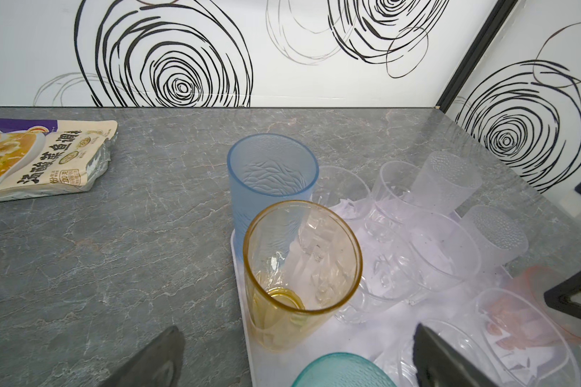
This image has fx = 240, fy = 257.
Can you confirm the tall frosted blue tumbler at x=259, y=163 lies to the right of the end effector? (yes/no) no
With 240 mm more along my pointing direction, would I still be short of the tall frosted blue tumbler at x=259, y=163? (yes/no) no
